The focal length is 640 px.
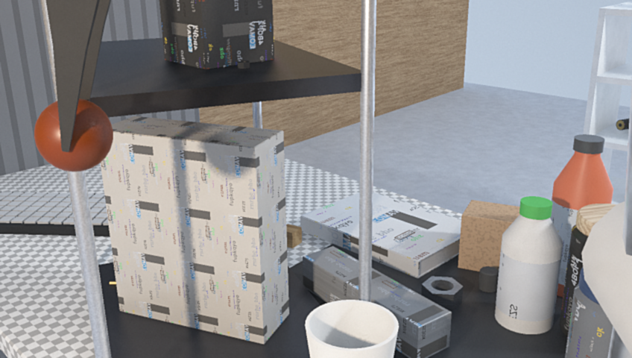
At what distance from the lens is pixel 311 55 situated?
587 mm

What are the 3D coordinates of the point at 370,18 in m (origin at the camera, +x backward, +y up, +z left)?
(-0.483, 0.121, -0.041)

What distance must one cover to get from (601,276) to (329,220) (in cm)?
51.0

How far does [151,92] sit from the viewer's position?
0.443 meters

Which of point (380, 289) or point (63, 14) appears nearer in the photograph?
point (63, 14)

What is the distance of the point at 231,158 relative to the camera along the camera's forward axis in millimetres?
560

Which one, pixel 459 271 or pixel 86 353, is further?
pixel 459 271

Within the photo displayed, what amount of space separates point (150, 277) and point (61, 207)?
1.221ft

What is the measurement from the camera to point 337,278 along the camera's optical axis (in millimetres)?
682

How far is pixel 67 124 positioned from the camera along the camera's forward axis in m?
0.344

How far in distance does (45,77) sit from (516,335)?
917 millimetres

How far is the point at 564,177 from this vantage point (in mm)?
687

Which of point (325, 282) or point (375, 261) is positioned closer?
point (325, 282)

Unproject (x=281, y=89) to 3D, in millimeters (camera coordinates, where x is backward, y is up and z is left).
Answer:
(-479, 66, 26)

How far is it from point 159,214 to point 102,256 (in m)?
0.262

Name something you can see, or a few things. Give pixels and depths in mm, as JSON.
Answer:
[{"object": "bottle", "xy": [529, 269], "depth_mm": 624}, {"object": "box", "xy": [199, 224], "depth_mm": 596}, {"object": "block", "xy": [294, 236], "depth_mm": 840}, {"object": "cylinder", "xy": [488, 279], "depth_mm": 719}]

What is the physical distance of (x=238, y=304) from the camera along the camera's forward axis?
60.9 centimetres

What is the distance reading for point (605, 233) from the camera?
39.3 cm
